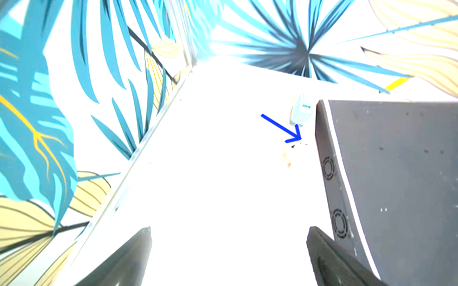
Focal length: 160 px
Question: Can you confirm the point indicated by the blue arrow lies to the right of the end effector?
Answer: Yes

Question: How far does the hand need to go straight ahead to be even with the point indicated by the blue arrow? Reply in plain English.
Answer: The along-axis distance from the fingertips to the point indicated by the blue arrow works out to 197 mm.

